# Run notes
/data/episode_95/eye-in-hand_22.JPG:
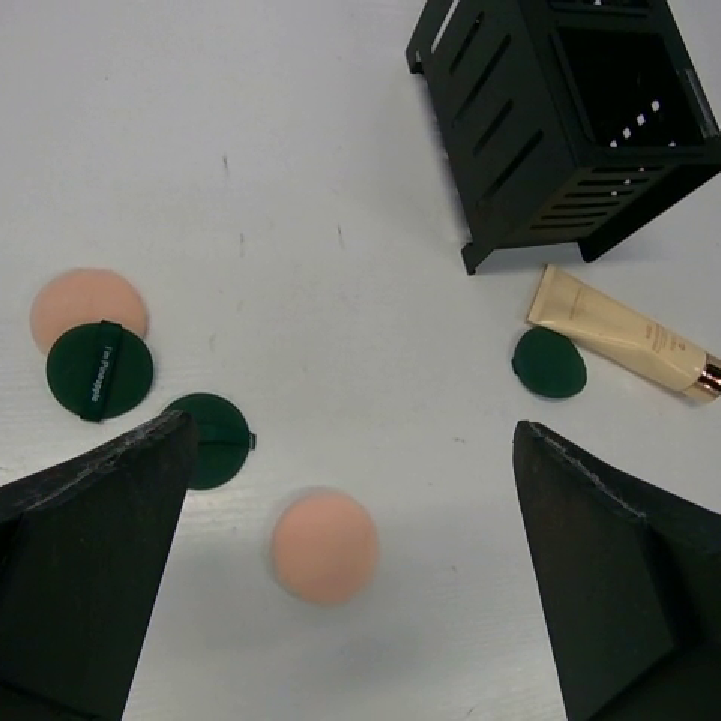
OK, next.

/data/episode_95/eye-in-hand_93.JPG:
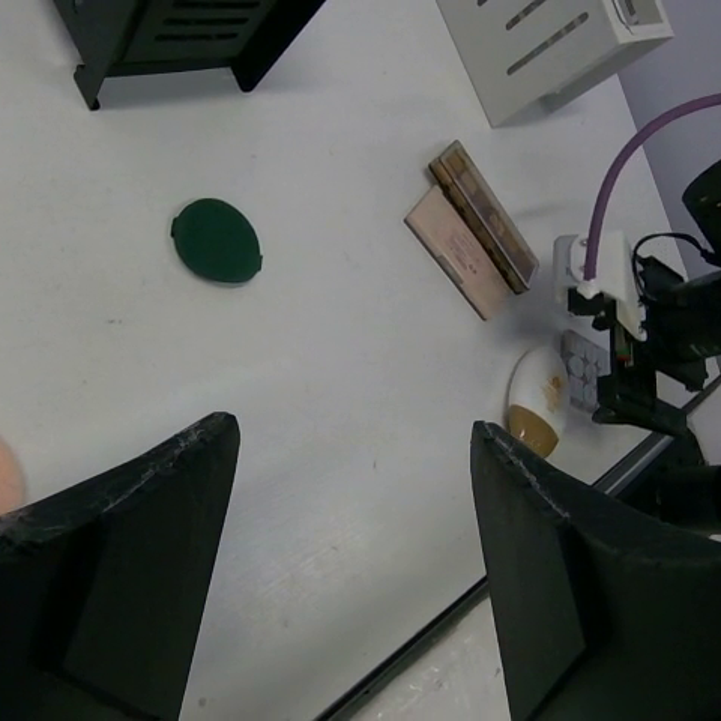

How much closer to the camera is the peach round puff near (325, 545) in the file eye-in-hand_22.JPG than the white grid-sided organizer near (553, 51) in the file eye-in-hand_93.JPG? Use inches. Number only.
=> 5
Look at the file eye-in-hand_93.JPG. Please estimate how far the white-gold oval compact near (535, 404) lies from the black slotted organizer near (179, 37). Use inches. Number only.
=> 13
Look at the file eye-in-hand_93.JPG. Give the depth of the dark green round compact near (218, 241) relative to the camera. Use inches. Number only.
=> 13
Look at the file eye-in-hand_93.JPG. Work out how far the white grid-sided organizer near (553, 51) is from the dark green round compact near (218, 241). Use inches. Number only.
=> 13
